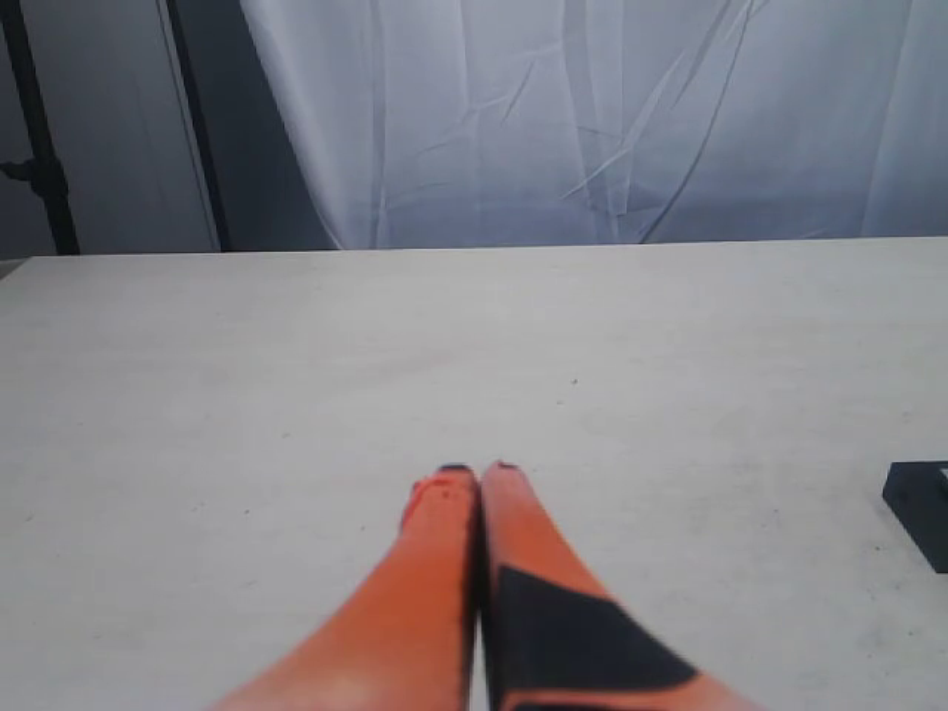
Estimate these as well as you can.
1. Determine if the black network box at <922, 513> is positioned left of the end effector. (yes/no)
no
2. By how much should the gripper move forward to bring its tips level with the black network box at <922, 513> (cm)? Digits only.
20.7
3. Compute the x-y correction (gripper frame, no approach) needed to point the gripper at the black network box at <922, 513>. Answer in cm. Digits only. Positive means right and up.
22.0, -14.4
